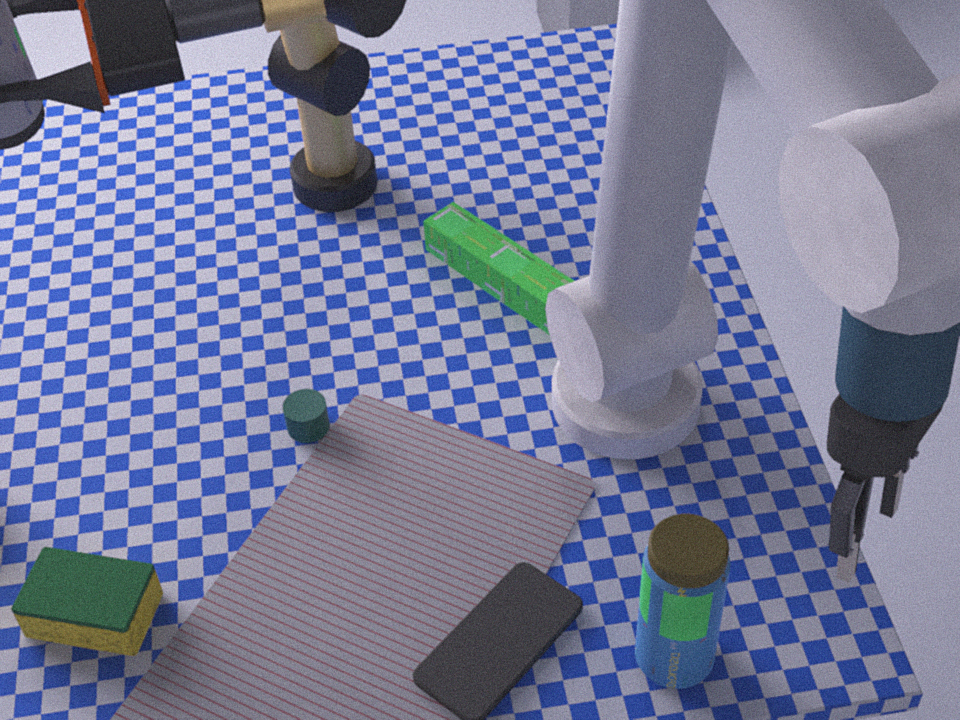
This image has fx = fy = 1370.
- How far back from the lens is the phone seen at 497,642? Round it.
- 1.1 m.
- So how far away from us is the box seen at 493,262 in this picture? Round it.
- 1.3 m, roughly.
- Measure how far the cap seen at 306,415 and the phone seen at 497,642 are from each other. Round it.
- My estimate is 0.3 m.
- Which object, the surface at 674,571 or the cap seen at 306,415, has more distance to the camera?
- The cap seen at 306,415 sits farther back.
- Which one is farther, camera-wise: the surface at 554,252 or the surface at 523,570?
- That would be the surface at 554,252.
- Camera distance of the sponge seen at 88,601? Round it.
- 1.1 m from the camera.
